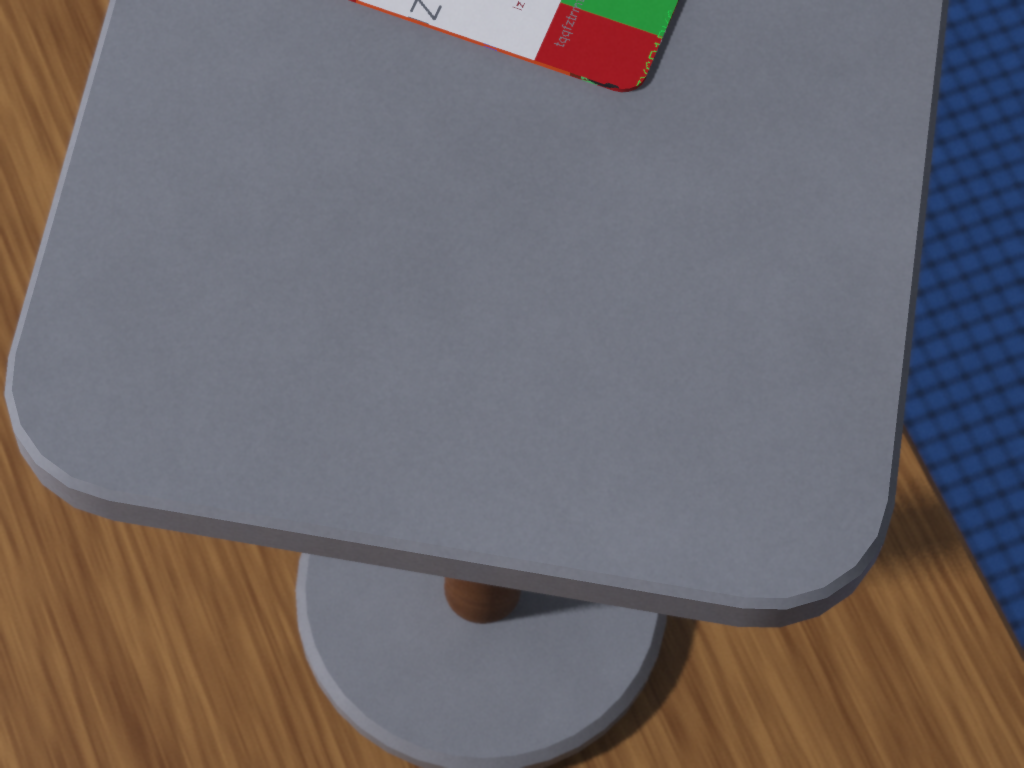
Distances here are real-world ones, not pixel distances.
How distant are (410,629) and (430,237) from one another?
0.205m

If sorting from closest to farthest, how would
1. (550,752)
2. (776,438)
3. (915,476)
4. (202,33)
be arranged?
1. (776,438)
2. (202,33)
3. (550,752)
4. (915,476)

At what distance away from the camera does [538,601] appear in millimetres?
511

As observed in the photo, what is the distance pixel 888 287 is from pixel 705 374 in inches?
1.03

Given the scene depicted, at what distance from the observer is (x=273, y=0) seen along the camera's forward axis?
1.078 ft

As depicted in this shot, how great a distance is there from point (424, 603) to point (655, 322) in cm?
20.9

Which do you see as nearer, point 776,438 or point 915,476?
point 776,438

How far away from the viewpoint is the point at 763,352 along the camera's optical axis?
0.309 meters

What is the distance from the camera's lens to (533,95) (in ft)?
1.063

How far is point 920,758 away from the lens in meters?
0.509

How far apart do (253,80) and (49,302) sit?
0.040 meters

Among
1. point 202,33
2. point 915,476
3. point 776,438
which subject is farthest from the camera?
point 915,476

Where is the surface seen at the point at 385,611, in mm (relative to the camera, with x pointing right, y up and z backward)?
(-25, -45, -509)

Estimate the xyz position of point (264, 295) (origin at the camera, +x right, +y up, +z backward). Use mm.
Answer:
(-30, 11, -310)

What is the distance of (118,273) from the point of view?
1.018 feet

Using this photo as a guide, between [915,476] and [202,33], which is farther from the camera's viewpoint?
[915,476]

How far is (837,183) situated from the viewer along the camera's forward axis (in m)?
0.320

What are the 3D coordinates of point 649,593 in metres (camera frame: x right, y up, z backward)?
(0.016, -0.024, -0.296)

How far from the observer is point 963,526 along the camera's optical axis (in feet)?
4.429

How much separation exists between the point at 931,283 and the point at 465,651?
94.6 cm

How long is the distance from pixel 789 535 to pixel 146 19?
0.348ft

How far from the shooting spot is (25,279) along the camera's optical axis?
0.548 metres
